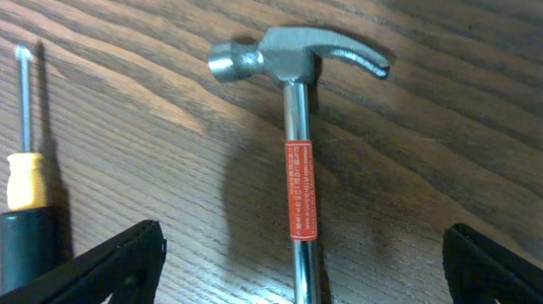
Question: Where would the black handle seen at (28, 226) land, top or bottom, once the image is given a quarter-turn counterclockwise?
A: top
B: bottom
Answer: B

Question: Of the two upright gridlines in a rule-of-thirds overlay, which one, right or left, is closer to the black handle?
A: right
B: left
Answer: B

